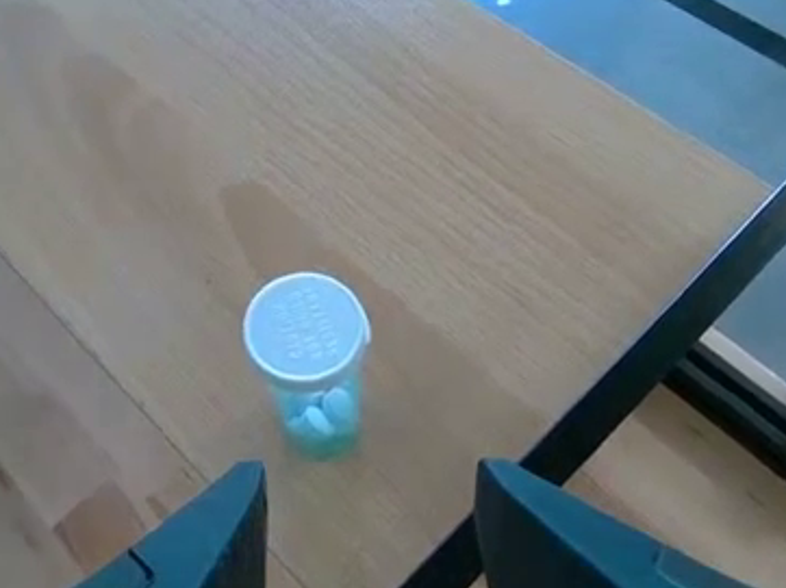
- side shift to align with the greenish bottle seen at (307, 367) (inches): left by 0.5
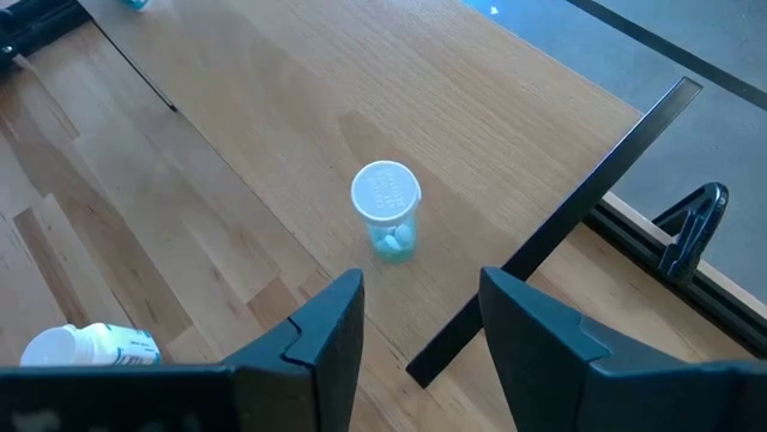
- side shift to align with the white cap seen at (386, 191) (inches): left by 0.5
